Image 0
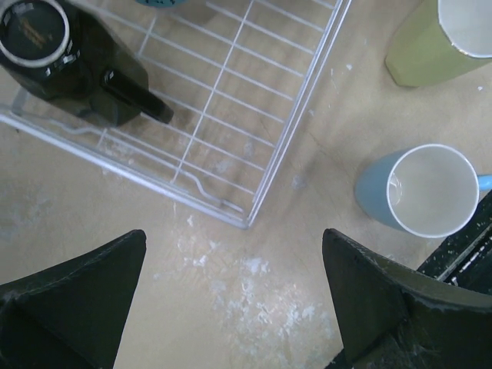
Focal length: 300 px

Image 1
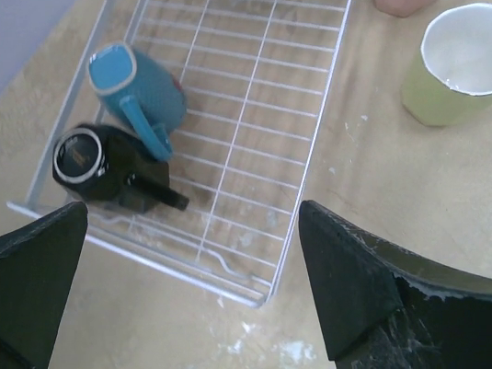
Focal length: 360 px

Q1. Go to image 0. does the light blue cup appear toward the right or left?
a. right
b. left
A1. a. right

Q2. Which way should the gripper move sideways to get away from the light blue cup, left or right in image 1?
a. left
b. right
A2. b. right

